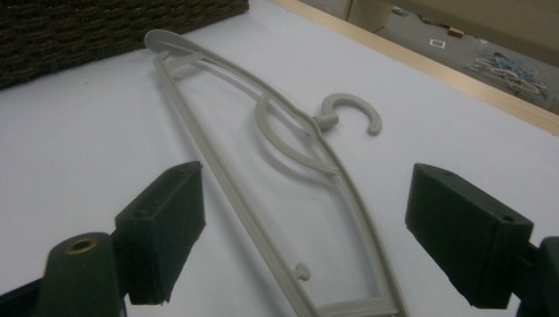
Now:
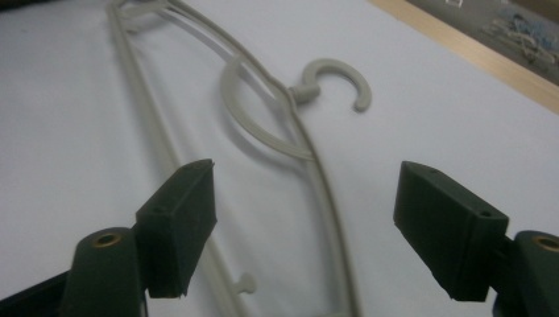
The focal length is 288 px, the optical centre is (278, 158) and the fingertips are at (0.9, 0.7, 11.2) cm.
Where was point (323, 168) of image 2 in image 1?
[350, 180]
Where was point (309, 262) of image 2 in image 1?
[348, 259]
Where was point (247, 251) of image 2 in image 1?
[295, 250]
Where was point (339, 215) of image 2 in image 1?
[369, 219]
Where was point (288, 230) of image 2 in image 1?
[326, 234]
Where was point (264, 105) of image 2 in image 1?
[292, 133]
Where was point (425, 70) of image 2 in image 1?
[425, 99]
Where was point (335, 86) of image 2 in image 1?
[350, 115]
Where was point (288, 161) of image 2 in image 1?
[318, 178]
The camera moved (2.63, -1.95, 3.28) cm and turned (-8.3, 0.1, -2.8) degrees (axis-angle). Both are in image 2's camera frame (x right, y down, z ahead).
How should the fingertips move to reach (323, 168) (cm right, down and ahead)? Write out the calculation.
Match in image 1: (350, 180)
Lens distortion: small
Without the rotation = (350, 180) rotated by (8.3, -0.1, 2.8) degrees = (349, 142)
Shift in x = 349 - 323 = 26 px
Pixels from centre = 349 - 278 = 71 px
Depth = (focal length · move right - pixels from centre · move ahead) / shift = (288 · 2.63 - 71 · 3.28) / 26 = (757.44 - 232.88) / 26 = 524.56 / 26 = 20.2 cm
Right of the camera = (x - centre x) · depth / focal length = (323 - 278) · 20.2 / 288 = 3.2 cm
Down from the camera = (y - centre y) · depth / focal length = (168 - 158) · 20.2 / 288 = 0.7 cm
From the fingertips = (right, down, depth) - fingertips = (3.2, 0.7, 20.2) - (0.9, 0.7, 11.2) = (2.3, 0.0, 9.0) cm
Between the fingers? no
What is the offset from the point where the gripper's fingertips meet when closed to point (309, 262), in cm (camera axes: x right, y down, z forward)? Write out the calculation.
Match in image 1: (348, 259)
Lens distortion: small
Without the rotation = (348, 259) rotated by (8.3, -0.1, 2.8) degrees = (341, 217)
Shift in y = 217 - 262 = -45 px
Pixels from centre = 217 - 158 = 59 px
Depth = (focal length · move down - pixels from centre · move ahead) / shift = (288 · (-1.95) - 59 · 3.28) / (-45) = (-561.6 - 193.52) / (-45) = -755.12 / (-45) = 16.8 cm
Right of the camera = (x - centre x) · depth / focal length = (309 - 278) · 16.8 / 288 = 1.8 cm
Down from the camera = (y - centre y) · depth / focal length = (262 - 158) · 16.8 / 288 = 6.1 cm
From the fingertips = (right, down, depth) - fingertips = (1.8, 6.1, 16.8) - (0.9, 0.7, 11.2) = (0.9, 5.4, 5.6) cm
Between the fingers? no
